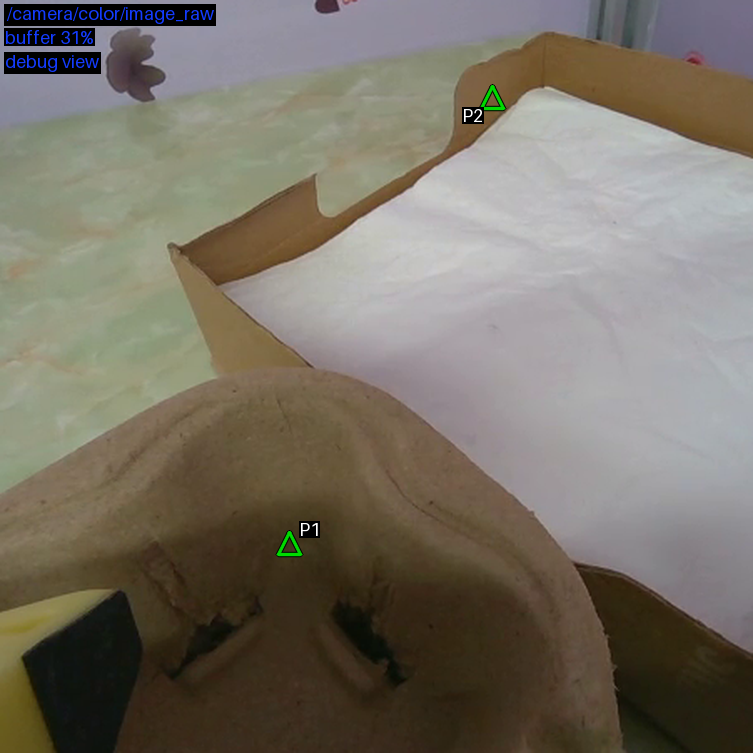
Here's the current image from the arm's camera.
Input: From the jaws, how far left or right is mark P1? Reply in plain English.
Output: 0.03 meters to the left, roughly.
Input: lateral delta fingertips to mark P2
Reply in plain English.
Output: Close to 0.02 meters to the right.
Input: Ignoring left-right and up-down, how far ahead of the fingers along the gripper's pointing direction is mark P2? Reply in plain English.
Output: 0.24 meters.
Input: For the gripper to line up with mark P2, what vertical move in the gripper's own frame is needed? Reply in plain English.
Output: Shift 0.06 meters up to line up.
